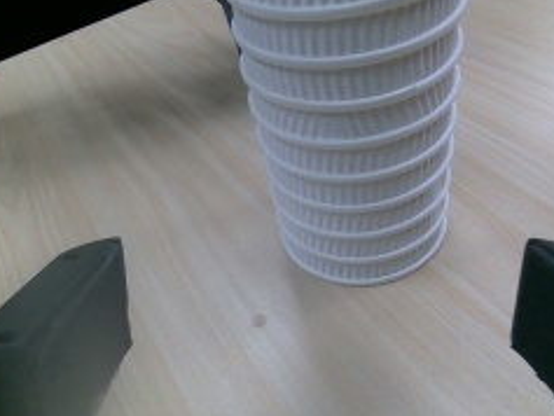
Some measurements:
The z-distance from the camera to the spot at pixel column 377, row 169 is 17.7 centimeters.
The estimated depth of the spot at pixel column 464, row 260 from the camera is 22.0 centimeters.
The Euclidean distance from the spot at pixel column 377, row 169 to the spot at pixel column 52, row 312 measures 12.9 centimeters.
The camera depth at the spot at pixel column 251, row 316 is 21.8 centimeters.
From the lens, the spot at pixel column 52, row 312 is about 7.1 centimeters away.
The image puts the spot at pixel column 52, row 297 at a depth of 7.4 centimeters.
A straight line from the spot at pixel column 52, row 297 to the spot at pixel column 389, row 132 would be 12.3 centimeters long.
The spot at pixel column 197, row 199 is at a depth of 28.2 centimeters.
